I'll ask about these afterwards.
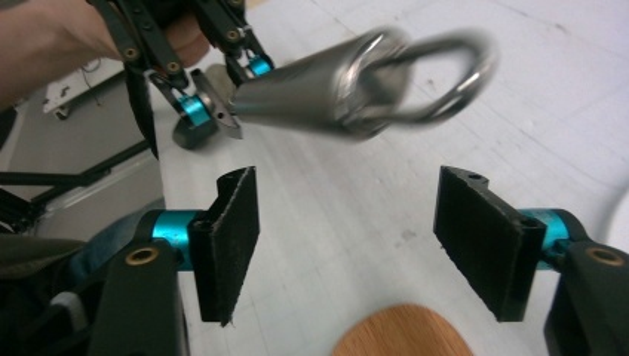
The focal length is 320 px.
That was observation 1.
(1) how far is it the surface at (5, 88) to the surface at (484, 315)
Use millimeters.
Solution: 411 mm
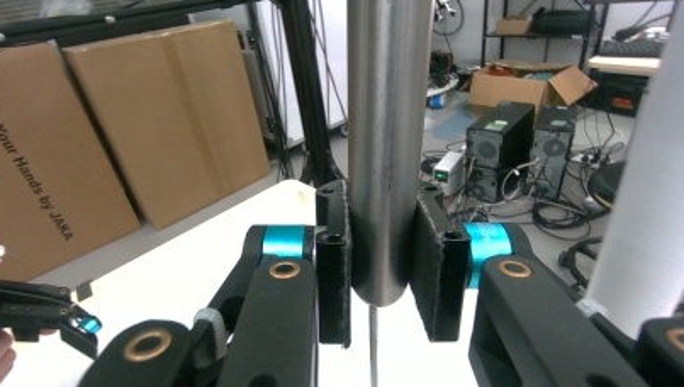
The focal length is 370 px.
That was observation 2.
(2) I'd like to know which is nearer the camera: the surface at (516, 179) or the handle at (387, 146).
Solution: the handle at (387, 146)
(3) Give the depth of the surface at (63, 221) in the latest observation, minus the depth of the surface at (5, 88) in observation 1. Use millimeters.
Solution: 1390 mm
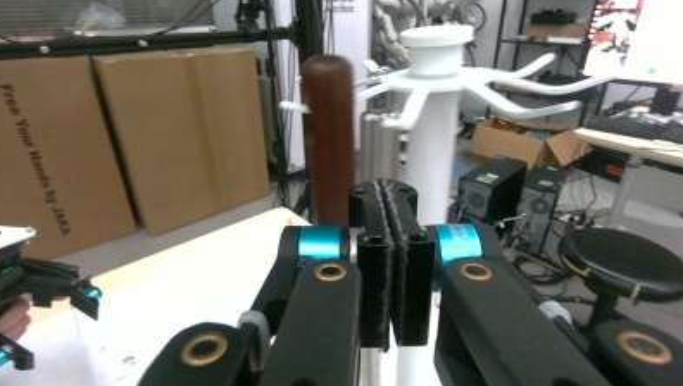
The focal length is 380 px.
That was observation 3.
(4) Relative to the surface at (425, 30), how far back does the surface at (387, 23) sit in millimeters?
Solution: 2581 mm
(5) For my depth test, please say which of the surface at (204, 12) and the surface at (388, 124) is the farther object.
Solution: the surface at (204, 12)
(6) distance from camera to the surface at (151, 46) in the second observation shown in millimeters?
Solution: 1635 mm
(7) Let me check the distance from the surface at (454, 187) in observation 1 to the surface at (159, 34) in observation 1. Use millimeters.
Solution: 170 mm
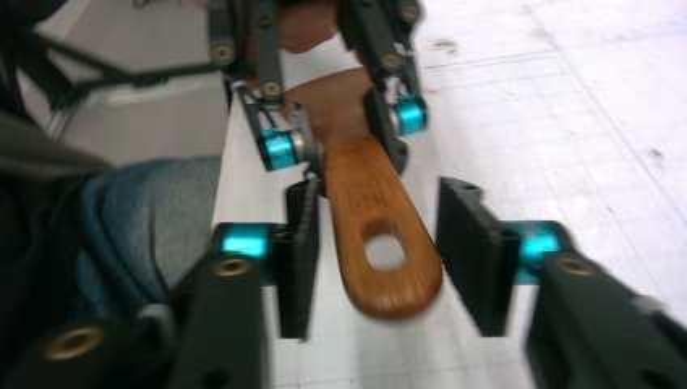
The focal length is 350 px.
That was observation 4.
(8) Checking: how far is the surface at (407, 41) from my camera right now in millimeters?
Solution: 150 mm
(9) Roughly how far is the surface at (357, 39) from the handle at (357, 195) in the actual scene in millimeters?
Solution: 93 mm
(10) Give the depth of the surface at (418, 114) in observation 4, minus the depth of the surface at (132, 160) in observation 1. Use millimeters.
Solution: -1291 mm
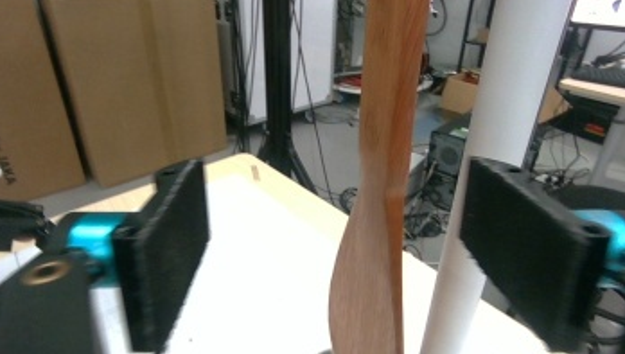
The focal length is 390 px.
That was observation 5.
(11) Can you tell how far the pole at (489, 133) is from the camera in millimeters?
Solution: 134 mm
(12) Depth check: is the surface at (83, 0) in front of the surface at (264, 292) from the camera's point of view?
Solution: no
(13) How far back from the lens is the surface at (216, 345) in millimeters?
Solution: 440 mm
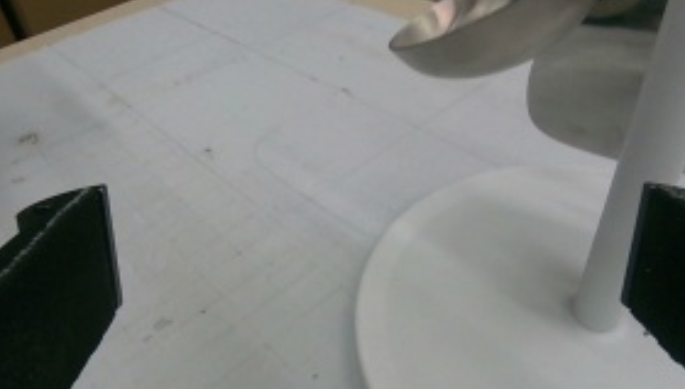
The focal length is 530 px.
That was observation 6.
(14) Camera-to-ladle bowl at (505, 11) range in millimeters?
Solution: 132 mm
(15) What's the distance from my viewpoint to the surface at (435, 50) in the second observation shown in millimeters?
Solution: 3384 mm
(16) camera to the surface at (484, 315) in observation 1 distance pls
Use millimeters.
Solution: 172 mm
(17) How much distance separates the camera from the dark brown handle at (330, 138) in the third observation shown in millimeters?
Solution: 150 mm
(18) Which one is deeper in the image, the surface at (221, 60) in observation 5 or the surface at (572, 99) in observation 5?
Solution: the surface at (572, 99) in observation 5
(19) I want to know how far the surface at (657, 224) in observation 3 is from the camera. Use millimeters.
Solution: 2018 mm
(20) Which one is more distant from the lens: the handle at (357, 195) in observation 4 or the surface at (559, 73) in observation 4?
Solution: the surface at (559, 73) in observation 4
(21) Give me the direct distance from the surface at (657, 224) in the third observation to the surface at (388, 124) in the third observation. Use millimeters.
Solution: 2515 mm
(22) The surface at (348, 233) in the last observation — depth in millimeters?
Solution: 300 mm
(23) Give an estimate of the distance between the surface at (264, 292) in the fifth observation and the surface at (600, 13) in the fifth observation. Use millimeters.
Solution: 1629 mm
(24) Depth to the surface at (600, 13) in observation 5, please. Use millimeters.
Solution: 1444 mm
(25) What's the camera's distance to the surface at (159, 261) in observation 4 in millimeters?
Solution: 277 mm
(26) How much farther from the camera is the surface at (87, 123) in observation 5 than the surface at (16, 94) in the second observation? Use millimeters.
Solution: 303 mm
